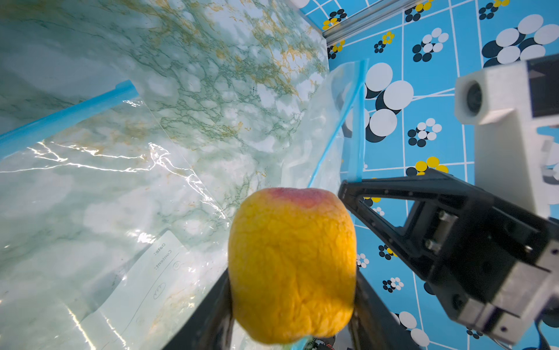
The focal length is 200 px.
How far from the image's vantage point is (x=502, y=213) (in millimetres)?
115

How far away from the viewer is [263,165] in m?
0.360

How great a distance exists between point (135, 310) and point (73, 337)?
42 millimetres

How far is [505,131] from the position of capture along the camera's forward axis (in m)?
0.121

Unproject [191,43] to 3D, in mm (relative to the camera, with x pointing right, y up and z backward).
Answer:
(-132, 154, -264)

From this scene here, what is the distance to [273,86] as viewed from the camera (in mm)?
399

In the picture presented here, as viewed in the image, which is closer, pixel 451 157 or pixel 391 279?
pixel 451 157

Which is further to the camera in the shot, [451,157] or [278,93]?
[451,157]

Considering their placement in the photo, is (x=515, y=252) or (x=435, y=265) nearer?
(x=515, y=252)

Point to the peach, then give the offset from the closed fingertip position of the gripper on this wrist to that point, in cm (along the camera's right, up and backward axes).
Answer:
[291,264], offset (0.1, 1.6, 2.2)

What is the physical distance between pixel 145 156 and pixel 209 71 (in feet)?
0.469

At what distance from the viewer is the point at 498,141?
5.03 inches

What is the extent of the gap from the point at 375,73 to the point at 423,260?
1.922ft

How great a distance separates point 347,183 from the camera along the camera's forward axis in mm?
158

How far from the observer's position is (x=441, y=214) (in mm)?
133

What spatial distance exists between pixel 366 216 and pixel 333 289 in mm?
91

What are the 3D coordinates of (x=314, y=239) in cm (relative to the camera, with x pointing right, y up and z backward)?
(1.0, -2.7, -7.6)

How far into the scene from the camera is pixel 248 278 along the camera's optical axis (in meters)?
0.073
